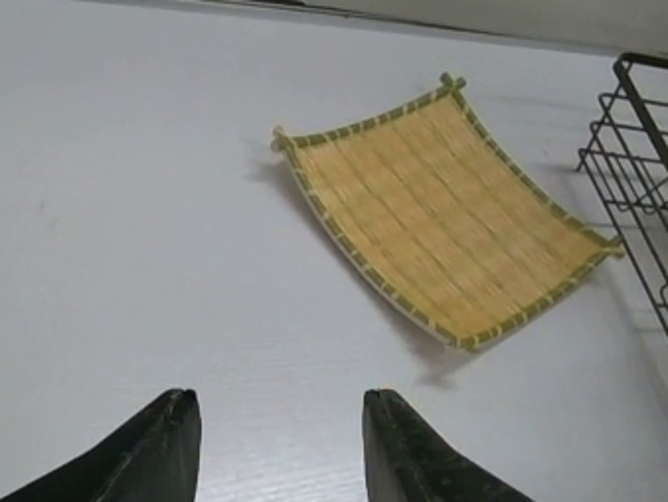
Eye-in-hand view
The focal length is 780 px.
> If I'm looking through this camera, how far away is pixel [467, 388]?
Around 52.3cm.
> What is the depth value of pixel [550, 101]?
Its depth is about 78.2cm.
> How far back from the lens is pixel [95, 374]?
About 43.4cm from the camera.
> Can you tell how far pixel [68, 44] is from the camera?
I'd estimate 59.6cm.
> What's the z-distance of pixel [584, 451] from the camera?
Pixel [584, 451] sits about 52.4cm away.
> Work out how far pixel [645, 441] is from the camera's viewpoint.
54.9cm.
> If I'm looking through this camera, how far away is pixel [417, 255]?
Close to 57.7cm.
